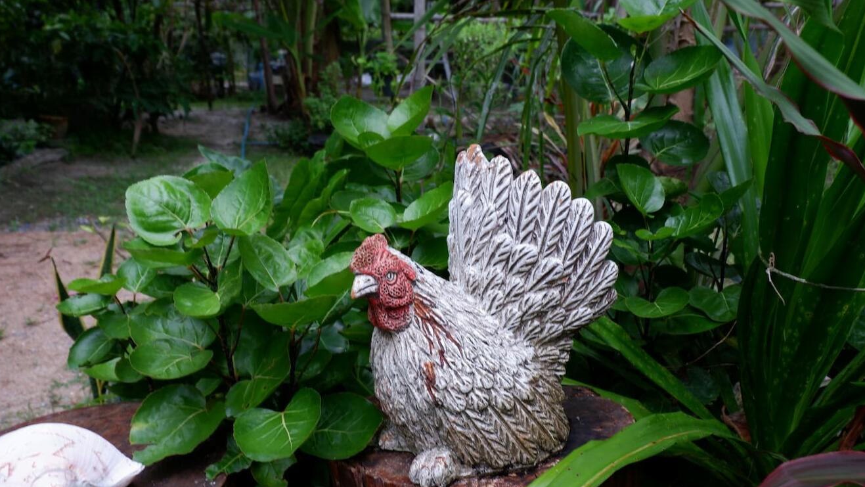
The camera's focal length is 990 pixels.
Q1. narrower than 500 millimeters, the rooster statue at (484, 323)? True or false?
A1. True

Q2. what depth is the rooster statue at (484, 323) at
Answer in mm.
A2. 1005

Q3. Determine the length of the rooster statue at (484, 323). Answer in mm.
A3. 330

